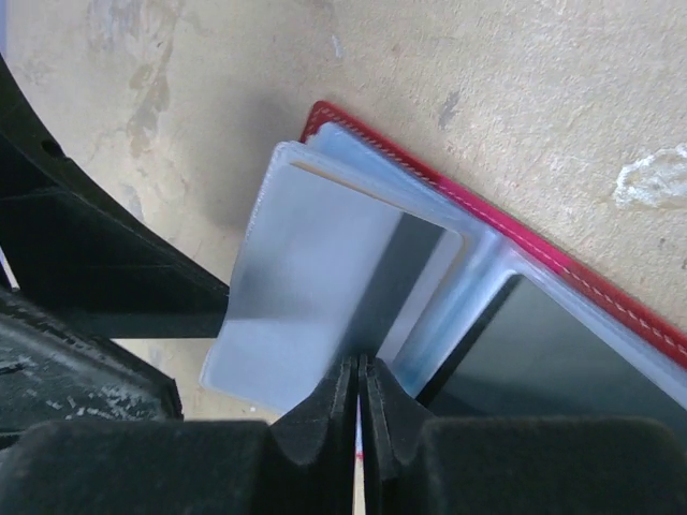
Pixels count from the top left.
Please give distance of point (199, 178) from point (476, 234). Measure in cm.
15.3 centimeters.

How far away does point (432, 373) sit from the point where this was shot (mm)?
148 millimeters.

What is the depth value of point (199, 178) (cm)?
23.6 centimeters.

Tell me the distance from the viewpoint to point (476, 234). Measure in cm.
13.4 centimeters.

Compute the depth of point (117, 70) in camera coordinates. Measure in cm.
28.8 centimeters.

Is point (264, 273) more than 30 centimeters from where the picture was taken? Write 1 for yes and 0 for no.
0

